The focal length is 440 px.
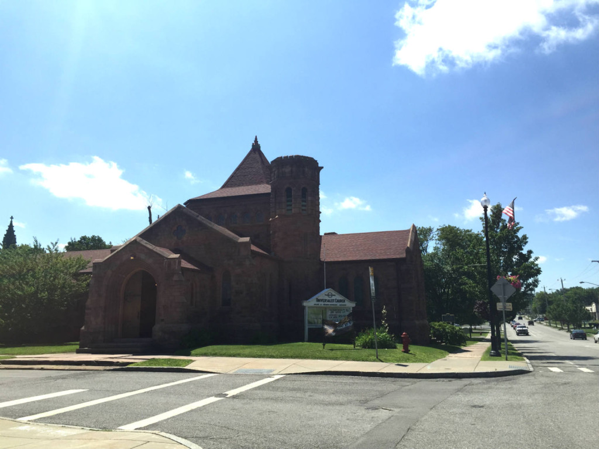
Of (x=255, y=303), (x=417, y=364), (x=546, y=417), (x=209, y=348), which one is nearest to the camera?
(x=546, y=417)

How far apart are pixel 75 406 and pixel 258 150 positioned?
3088 cm

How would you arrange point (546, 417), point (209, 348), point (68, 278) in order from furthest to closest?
point (68, 278), point (209, 348), point (546, 417)

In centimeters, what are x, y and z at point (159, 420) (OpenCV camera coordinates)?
(-263, 369, 833)

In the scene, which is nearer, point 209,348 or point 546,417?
point 546,417

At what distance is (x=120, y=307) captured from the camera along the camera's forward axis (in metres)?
25.8

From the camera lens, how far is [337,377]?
14.0 m

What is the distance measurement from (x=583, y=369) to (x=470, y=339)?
30.9m

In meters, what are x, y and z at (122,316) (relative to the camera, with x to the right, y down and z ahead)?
(-10.55, 5.49, 26.38)

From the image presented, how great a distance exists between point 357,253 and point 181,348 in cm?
1367

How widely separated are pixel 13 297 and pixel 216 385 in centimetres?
2263

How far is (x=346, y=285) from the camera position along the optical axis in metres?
30.4

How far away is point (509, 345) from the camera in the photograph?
37562mm

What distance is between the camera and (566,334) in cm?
7881

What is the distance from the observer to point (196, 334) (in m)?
23.3

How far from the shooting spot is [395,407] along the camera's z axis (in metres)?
9.30

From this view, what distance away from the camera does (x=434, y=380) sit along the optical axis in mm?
13391

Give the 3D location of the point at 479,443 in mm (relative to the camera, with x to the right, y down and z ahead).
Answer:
(2647, 3224, 6512)

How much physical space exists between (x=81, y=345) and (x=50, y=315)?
671 centimetres

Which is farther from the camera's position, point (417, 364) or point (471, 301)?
point (471, 301)

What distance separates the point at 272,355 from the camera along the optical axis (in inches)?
737

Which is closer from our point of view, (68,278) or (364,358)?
(364,358)

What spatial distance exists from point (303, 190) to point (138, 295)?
12712 millimetres
